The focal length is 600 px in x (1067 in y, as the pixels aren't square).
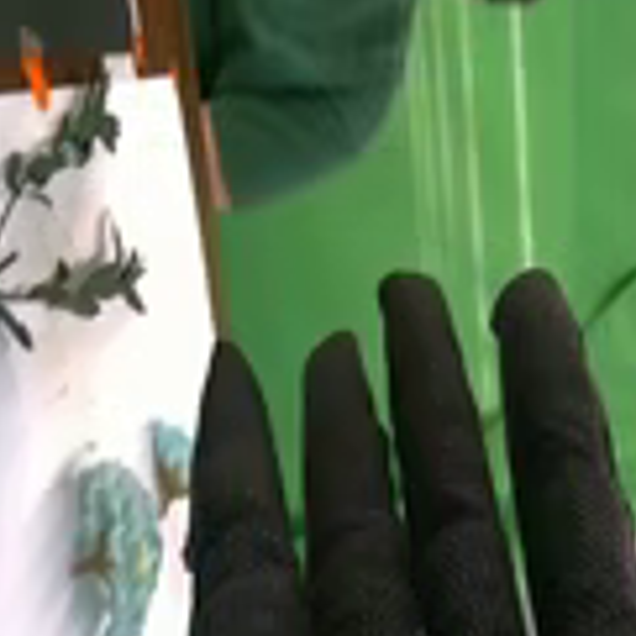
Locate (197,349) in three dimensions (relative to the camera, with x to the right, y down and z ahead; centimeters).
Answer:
(-8.5, 1.4, 44.6)

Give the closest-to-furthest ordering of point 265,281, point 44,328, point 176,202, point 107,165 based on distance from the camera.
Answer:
1. point 44,328
2. point 107,165
3. point 176,202
4. point 265,281

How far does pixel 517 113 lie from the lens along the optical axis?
145.9cm

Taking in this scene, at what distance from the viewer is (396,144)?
4.873 feet

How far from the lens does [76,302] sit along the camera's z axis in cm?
27.1

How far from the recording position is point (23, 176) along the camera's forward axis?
24.3cm

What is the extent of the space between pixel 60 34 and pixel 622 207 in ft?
4.956

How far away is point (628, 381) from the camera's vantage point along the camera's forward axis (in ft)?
5.194

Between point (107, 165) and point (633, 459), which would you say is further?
point (633, 459)

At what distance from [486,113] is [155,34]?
3.875ft

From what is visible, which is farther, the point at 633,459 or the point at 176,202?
the point at 633,459

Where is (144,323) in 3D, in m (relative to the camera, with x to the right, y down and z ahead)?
(-0.095, 0.002, 0.351)

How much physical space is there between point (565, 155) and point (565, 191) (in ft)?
0.173

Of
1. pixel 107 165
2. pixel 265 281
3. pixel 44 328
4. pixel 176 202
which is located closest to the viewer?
pixel 44 328

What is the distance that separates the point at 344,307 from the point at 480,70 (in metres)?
0.474

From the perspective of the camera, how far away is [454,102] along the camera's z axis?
1.472 meters

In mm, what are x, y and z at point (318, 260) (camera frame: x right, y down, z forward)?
(5, -79, 1502)

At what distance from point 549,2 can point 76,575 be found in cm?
142.7

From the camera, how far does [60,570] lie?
0.782ft

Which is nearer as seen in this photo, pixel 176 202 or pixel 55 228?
pixel 55 228

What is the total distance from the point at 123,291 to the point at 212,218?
22.2 centimetres

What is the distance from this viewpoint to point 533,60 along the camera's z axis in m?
1.436

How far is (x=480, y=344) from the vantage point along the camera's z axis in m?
1.506
